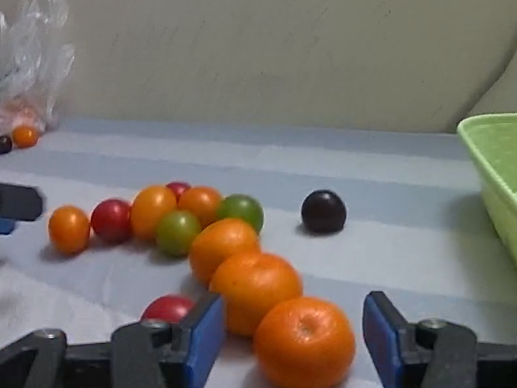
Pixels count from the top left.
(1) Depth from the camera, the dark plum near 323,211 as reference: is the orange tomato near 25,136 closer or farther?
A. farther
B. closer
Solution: A.
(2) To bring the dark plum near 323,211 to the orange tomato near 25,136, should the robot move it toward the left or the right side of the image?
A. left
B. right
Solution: A.
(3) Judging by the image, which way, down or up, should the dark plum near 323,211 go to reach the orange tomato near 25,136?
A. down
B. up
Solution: B.
